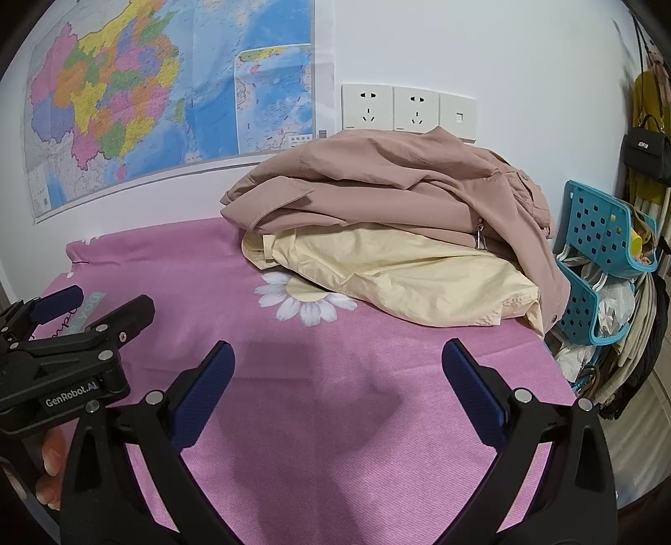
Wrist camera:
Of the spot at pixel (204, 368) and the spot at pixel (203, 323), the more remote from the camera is the spot at pixel (203, 323).
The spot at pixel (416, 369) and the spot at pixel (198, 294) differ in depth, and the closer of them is the spot at pixel (416, 369).
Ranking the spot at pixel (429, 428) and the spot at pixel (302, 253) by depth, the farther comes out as the spot at pixel (302, 253).
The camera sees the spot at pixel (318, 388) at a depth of 0.216 m.
